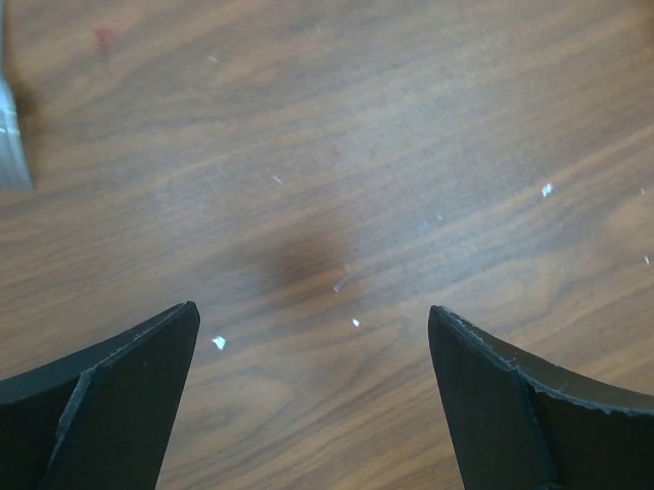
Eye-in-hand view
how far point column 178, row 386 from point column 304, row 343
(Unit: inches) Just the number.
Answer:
5.2
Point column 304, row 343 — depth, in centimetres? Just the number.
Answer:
25.6
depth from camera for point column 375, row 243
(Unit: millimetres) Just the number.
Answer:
252
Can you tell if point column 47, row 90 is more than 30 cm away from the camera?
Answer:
No
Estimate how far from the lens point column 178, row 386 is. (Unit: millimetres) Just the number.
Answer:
129
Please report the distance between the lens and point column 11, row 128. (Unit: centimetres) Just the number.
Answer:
21.9
